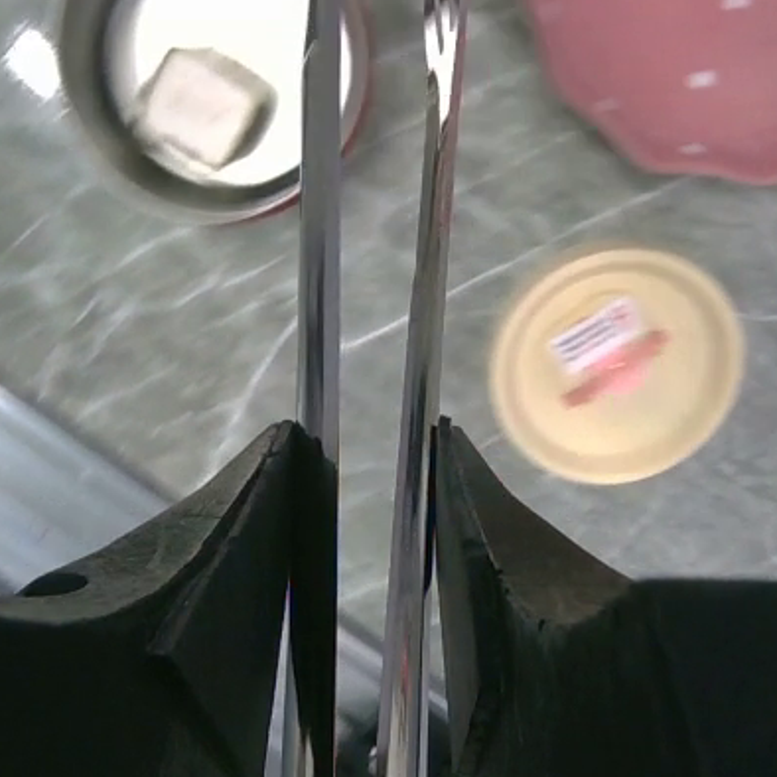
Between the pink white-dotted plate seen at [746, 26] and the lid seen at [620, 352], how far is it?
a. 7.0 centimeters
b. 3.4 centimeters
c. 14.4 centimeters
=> c.
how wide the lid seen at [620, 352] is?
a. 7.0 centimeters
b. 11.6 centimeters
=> b.
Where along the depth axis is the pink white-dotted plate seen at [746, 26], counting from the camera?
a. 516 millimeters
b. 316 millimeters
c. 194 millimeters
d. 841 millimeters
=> b.
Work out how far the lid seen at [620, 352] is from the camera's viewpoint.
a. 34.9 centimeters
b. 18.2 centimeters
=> a.
